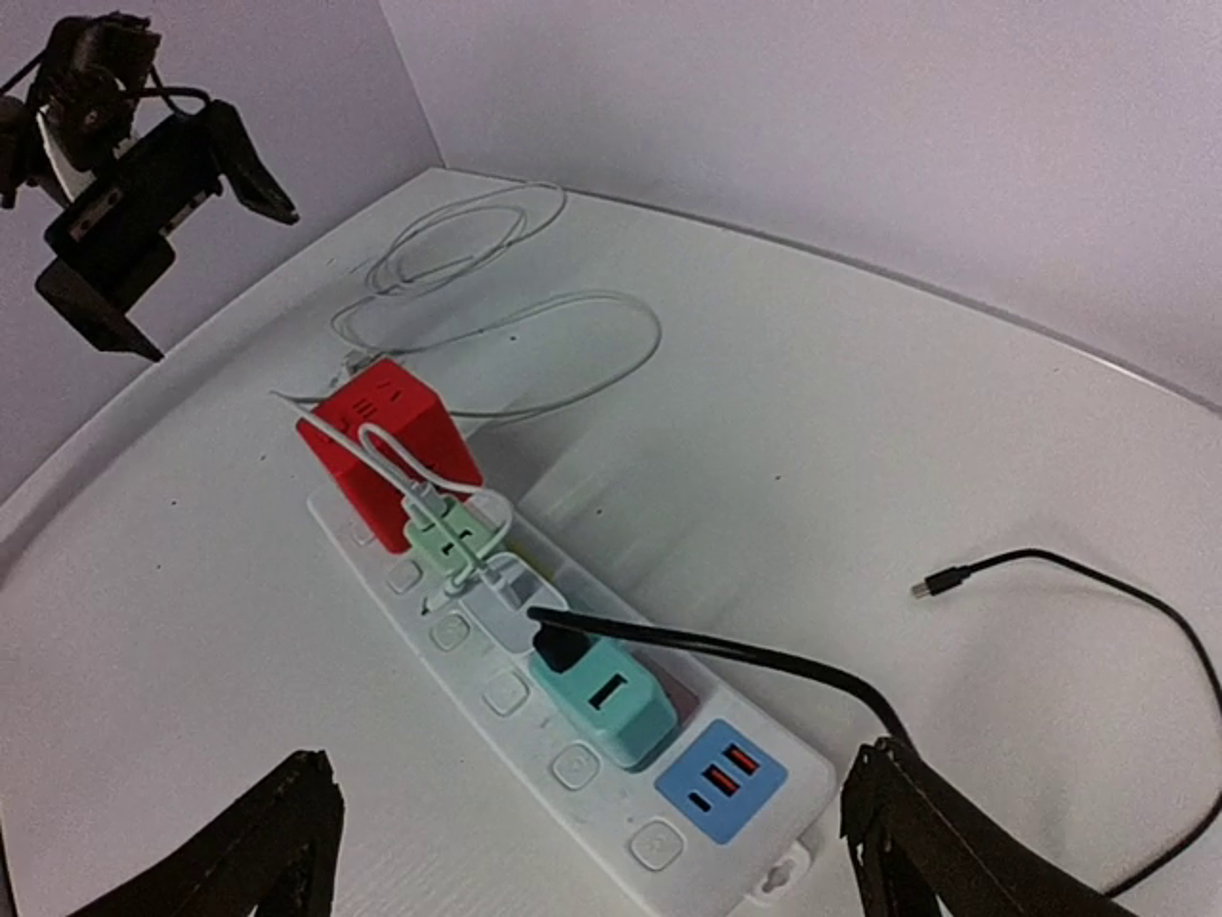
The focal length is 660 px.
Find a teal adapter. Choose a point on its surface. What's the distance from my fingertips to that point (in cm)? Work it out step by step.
Where the fingertips would meet: pixel (593, 794), depth ≈ 9.3 cm
Teal adapter: pixel (604, 692), depth ≈ 18.9 cm
Ahead = object depth - fingertip depth = 18.9 - 9.3 = 9.6 cm
Right of the fingertips ≈ 0.3 cm
Down from the fingertips ≈ 1.8 cm
Total distance = sqrt(ahead^2 + right^2 + down^2) = sqrt(9.6^2 + 0.3^2 + 1.8^2) = 9.8 cm
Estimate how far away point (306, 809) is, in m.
0.081
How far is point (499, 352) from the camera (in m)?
0.449
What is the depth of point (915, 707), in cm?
22.4
